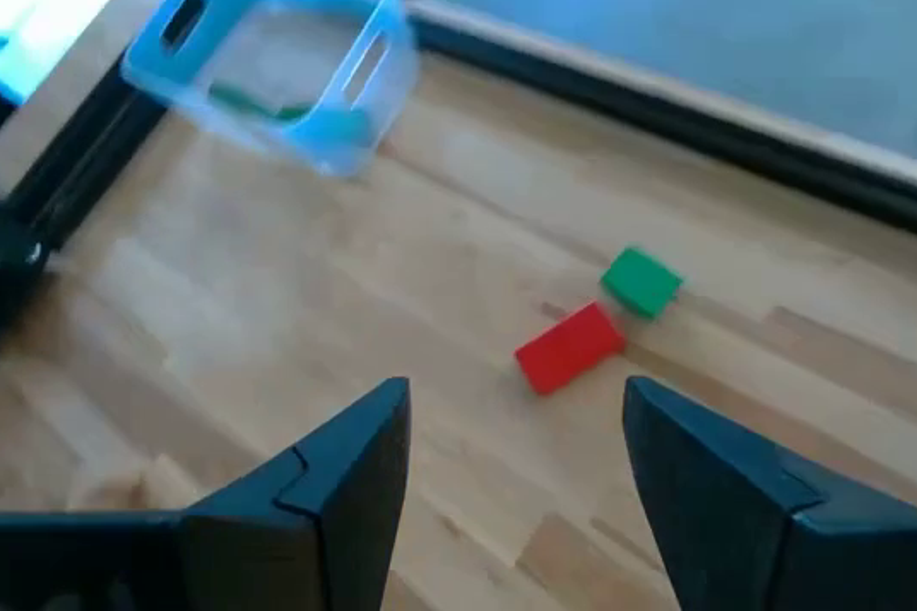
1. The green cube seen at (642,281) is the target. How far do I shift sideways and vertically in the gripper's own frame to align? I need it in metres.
right: 0.089 m and down: 0.045 m
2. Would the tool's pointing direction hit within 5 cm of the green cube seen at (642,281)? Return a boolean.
false
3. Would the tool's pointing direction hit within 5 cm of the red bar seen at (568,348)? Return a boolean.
false
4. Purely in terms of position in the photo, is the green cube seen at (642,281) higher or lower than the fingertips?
higher
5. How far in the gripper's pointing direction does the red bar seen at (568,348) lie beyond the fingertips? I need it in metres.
0.204 m
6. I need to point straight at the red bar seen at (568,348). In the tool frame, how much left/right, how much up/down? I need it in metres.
right: 0.048 m and down: 0.084 m
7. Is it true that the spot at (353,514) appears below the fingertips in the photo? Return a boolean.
true
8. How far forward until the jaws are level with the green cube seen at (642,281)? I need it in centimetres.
21.0 cm
